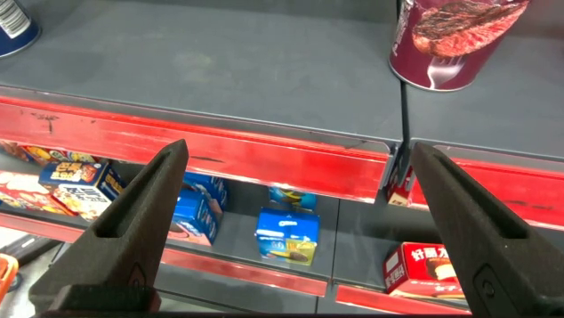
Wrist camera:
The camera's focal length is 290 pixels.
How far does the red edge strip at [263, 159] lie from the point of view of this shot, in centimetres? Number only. 21.7
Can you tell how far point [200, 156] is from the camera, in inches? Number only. 9.0
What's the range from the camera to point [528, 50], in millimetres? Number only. 241
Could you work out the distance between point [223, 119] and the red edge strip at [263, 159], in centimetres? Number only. 4.2
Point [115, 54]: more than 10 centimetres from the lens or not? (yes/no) Yes
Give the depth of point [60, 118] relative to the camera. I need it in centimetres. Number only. 23.2
